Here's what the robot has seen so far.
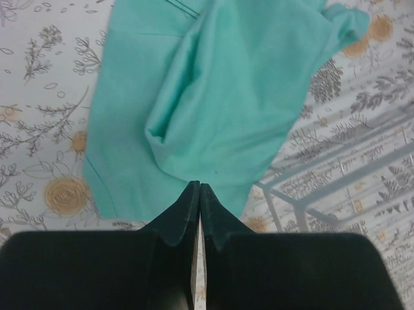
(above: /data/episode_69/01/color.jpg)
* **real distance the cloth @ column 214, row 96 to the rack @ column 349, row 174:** 201 mm
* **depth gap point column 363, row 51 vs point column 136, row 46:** 58 mm
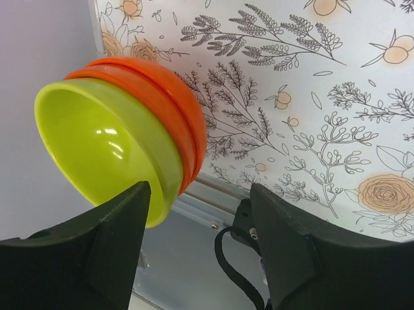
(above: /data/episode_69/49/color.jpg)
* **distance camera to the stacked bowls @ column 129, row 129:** 128 mm
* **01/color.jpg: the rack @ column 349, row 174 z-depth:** 312 mm
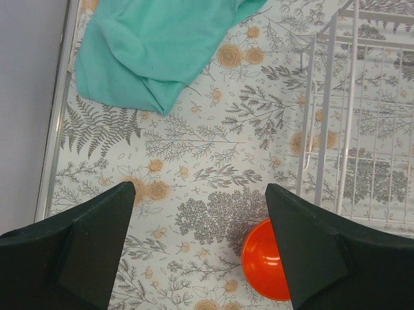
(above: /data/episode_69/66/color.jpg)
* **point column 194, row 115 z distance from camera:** 400 mm
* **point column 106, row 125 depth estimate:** 396 mm
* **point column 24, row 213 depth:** 394 mm
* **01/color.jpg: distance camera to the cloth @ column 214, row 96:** 244 mm
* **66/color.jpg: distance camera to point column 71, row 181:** 391 mm
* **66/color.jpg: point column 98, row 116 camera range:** 396 mm
